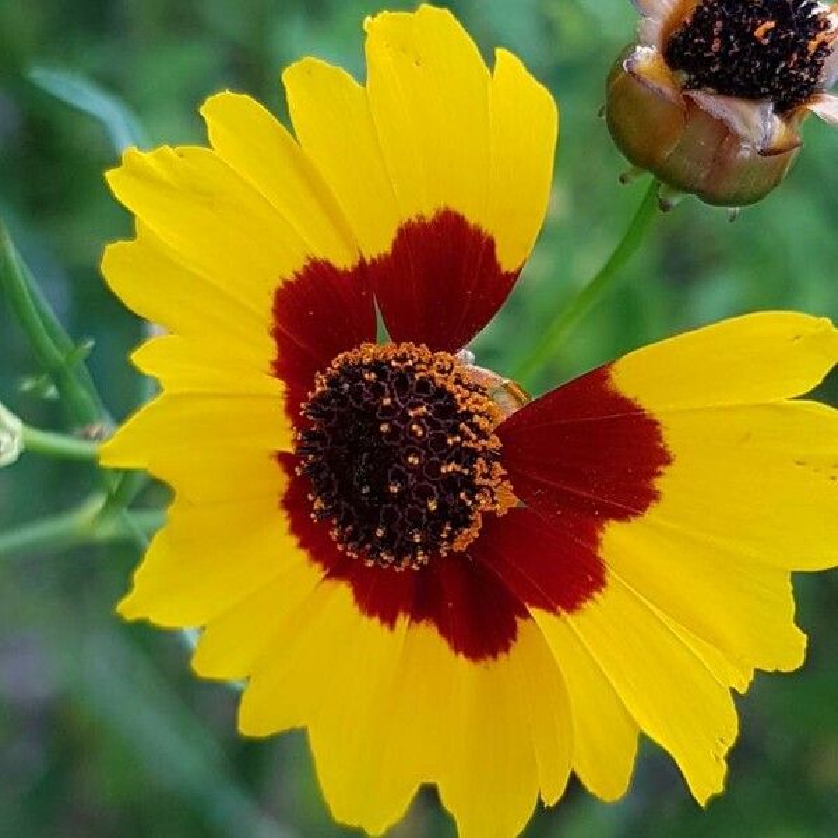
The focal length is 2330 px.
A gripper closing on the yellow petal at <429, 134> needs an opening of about 11 mm.
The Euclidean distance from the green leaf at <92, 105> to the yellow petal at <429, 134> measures 24 mm.
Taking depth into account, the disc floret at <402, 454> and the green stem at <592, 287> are 11 mm apart.
